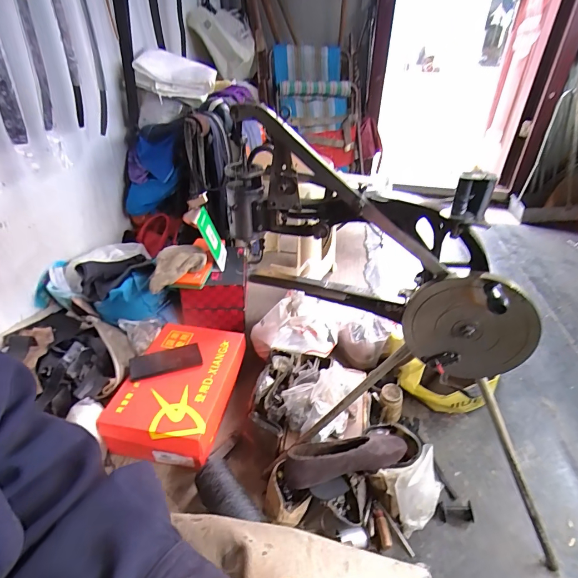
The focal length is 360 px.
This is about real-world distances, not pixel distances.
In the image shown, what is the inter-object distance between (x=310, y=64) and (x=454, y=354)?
1382 millimetres

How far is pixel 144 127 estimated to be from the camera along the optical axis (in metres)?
1.21

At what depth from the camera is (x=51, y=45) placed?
65.2 cm

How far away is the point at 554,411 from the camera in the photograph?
2.823 feet

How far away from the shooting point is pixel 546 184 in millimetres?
1562

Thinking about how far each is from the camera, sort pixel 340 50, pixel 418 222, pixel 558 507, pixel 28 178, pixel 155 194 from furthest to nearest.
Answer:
1. pixel 340 50
2. pixel 155 194
3. pixel 28 178
4. pixel 558 507
5. pixel 418 222

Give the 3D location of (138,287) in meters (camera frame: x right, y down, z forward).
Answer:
(-0.362, -0.004, 0.875)

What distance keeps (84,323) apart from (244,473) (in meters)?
0.52

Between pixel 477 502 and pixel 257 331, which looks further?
pixel 257 331

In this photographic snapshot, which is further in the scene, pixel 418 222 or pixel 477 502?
pixel 477 502

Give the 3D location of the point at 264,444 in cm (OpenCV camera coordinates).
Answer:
(-5.1, 33.1, 77.4)

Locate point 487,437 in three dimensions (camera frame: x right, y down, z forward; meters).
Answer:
(0.442, 0.330, 0.809)

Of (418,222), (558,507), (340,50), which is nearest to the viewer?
(418,222)

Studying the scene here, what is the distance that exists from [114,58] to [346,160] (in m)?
1.17

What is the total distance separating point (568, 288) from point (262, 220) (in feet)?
3.90

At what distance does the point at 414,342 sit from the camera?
1.738 feet

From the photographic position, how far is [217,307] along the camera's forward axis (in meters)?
0.93

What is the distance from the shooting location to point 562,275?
1.26 metres

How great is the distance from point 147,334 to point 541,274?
1.31 meters

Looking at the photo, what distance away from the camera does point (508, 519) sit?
0.68 meters

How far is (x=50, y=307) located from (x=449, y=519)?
3.278 feet

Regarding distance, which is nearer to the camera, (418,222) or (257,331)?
(418,222)

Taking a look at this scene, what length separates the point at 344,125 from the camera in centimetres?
170.9
